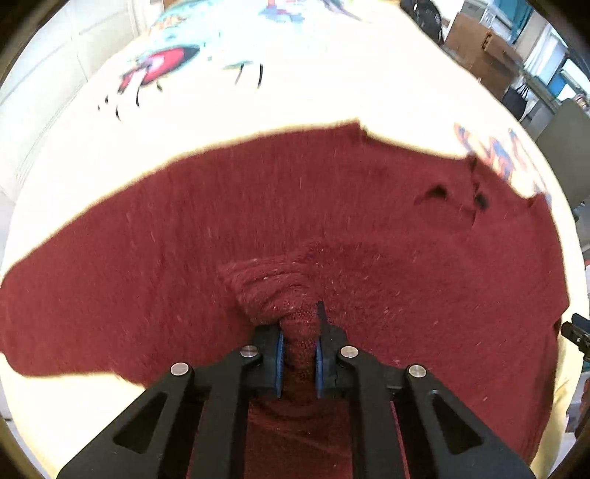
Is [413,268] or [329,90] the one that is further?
[329,90]

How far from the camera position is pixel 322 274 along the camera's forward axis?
0.167m

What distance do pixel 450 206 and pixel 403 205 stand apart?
0.219 feet

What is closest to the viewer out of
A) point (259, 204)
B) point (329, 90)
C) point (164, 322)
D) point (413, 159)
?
point (164, 322)

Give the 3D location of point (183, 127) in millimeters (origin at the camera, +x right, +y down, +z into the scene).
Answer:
(-143, -154, 232)

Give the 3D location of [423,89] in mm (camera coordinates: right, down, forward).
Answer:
(249, -316, 317)

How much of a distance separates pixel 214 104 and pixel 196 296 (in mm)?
254

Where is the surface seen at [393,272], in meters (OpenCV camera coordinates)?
(0.076, 0.018, 0.168)

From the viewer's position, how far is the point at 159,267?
0.160 meters

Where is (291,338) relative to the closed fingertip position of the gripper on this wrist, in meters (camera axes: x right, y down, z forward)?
(-0.002, 0.002, -0.041)

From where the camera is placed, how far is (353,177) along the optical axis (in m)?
0.200

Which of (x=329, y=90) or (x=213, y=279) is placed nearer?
(x=213, y=279)

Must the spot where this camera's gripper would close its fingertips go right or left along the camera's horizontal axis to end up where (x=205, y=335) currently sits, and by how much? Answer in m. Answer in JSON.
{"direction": "left", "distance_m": 0.065}

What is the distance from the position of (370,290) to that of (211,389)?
0.131m

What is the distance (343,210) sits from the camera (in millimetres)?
189

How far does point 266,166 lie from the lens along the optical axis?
0.646 ft

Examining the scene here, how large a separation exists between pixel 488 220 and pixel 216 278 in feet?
0.981

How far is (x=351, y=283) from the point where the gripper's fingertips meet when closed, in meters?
0.053

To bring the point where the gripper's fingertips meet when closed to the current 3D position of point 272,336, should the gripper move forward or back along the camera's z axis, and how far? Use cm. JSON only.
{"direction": "back", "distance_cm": 4.2}

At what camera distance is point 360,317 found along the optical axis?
153 millimetres

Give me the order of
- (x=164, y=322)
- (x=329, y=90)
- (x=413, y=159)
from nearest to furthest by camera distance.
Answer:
(x=164, y=322), (x=413, y=159), (x=329, y=90)

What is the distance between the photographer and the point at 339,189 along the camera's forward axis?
0.640ft

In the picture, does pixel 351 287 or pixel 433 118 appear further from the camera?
pixel 433 118

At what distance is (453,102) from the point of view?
0.321 meters

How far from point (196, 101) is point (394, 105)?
29.1 cm

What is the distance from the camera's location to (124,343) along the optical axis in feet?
0.455

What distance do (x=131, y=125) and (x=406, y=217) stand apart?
39.1 centimetres
